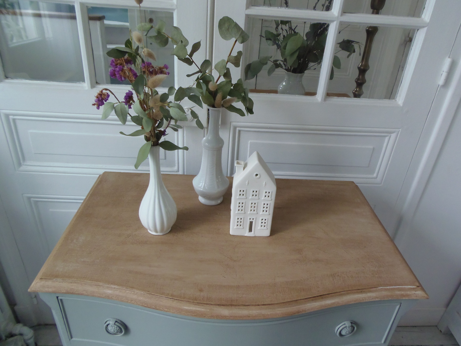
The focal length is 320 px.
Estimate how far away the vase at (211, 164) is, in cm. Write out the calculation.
Opposite edges: (221, 108), (200, 202)
Actual size ~ 25.4 cm
Size in pixels = sqrt((221 - 200)**2 + (202 - 108)**2) = 96 px
Distance from the camera = focal length * actual size / size in pixels = 320 * 25.4 / 96 = 84.7 cm
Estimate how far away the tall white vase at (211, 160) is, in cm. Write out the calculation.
Opposite edges: (221, 108), (201, 202)
Actual size ~ 25.4 cm
Size in pixels = sqrt((221 - 201)**2 + (202 - 108)**2) = 96 px
Distance from the camera = focal length * actual size / size in pixels = 320 * 25.4 / 96 = 84.7 cm
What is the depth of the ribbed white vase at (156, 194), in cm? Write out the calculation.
Opposite edges: (160, 147), (146, 229)
Actual size ~ 18.9 cm
Size in pixels = sqrt((160 - 146)**2 + (229 - 147)**2) = 83 px
Distance from the camera = focal length * actual size / size in pixels = 320 * 18.9 / 83 = 72.9 cm
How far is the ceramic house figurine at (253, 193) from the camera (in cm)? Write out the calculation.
Opposite edges: (256, 151), (249, 236)
Actual size ~ 20.2 cm
Size in pixels = sqrt((256 - 249)**2 + (236 - 151)**2) = 85 px
Distance from the camera = focal length * actual size / size in pixels = 320 * 20.2 / 85 = 76.0 cm
